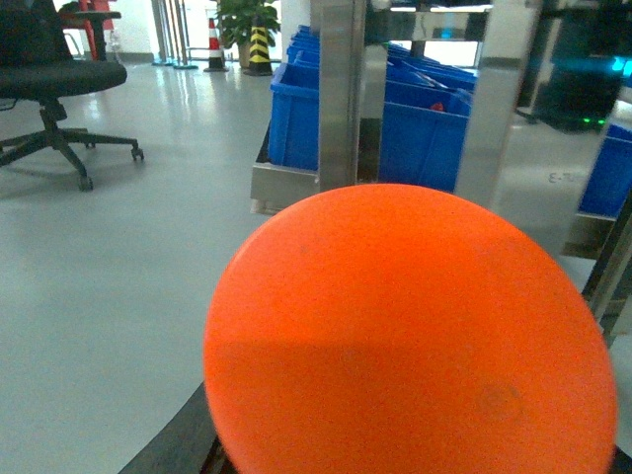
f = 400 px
[request] Compared with the spot at pixel x=275, y=217, is the spot at pixel x=274, y=87 closer to the camera?
[reply] no
[request] How far is the spot at pixel x=503, y=401 from me, looking through this camera? Report lengths in m.
[reply] Around 0.059 m.
[request] Between the spot at pixel x=361, y=245 and the spot at pixel x=295, y=368, what's the distance? Report lengths in m.
[reply] ~0.024 m
[request] How far is the spot at pixel x=268, y=340 from me, looking through this camera? Report lengths in m.
[reply] Close to 0.065 m.
[request] i need the depth for the spot at pixel x=361, y=245
Report lengths in m.
[reply] Around 0.071 m.
[request] Tell me the distance from the viewpoint to the spot at pixel x=290, y=333. Report lengths in m.
[reply] 0.064 m from the camera.
[request] Estimate the distance that separates the spot at pixel x=275, y=217 and the spot at pixel x=290, y=333. Report lengths in m.
[reply] They're about 0.025 m apart.
